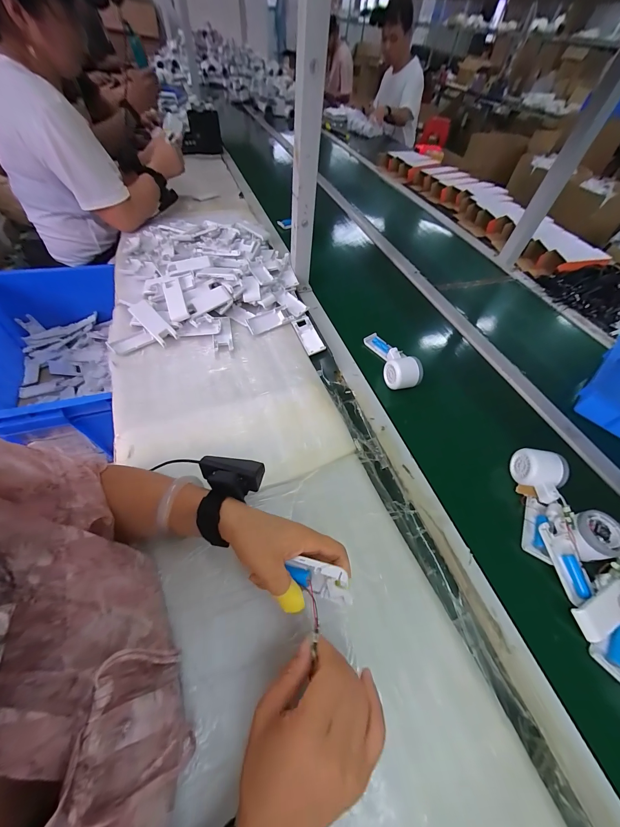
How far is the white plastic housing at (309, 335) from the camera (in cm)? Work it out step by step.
Edge pixels: (300, 318), (318, 353)
Physical span ≈ 8.6 cm
Apparent span = √((318 − 300)² + (353 − 318)²) = 39 px
Focal length ≈ 290 px
Distance = focal length × physical span / apparent span = 290 × 8.6 / 39 = 63.9 cm
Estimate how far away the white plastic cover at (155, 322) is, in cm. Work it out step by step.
Edge pixels: (139, 301), (175, 339)
Physical span ≈ 10.3 cm
Apparent span = √((175 − 139)² + (339 − 301)²) = 52 px
Distance = focal length × physical span / apparent span = 290 × 10.3 / 52 = 57.4 cm
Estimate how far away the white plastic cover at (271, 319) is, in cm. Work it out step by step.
Edge pixels: (248, 328), (287, 314)
Physical span ≈ 9.0 cm
Apparent span = √((287 − 248)² + (328 − 314)²) = 41 px
Distance = focal length × physical span / apparent span = 290 × 9.0 / 41 = 63.7 cm
